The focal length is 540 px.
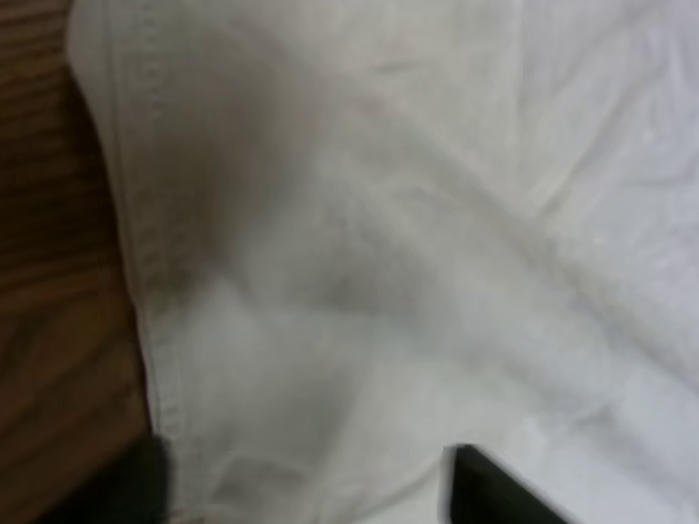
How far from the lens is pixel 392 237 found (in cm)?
14.8

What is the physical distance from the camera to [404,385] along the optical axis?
0.16 m

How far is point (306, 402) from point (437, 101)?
3.50 inches

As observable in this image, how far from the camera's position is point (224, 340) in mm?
142

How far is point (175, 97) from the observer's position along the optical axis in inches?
4.98

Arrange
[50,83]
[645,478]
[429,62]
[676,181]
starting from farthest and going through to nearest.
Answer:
1. [645,478]
2. [676,181]
3. [429,62]
4. [50,83]

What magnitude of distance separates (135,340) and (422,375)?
8.1 centimetres

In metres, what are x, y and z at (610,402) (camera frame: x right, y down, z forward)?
(0.083, 0.045, 0.177)

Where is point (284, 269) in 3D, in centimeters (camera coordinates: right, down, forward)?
(-1.7, 0.2, 14.2)

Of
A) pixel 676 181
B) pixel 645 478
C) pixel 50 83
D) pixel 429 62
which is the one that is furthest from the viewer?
pixel 645 478

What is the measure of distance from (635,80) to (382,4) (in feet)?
0.25

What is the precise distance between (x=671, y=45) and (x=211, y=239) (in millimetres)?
137

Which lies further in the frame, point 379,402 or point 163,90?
point 379,402

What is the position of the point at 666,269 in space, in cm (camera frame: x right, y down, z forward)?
(9.7, 0.2, 17.2)

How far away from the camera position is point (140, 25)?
122 millimetres

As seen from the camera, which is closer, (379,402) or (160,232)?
(160,232)

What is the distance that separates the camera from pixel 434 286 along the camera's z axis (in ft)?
0.50

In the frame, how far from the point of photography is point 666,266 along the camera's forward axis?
171 mm

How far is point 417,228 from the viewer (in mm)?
149

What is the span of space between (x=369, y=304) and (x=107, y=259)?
7.0 cm

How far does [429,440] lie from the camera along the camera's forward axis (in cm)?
16.4

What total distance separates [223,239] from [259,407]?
48mm

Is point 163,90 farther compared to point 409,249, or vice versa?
point 409,249
